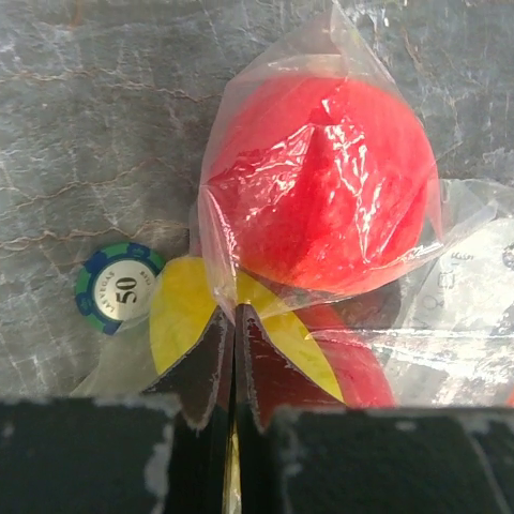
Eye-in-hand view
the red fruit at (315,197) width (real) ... 3 in.
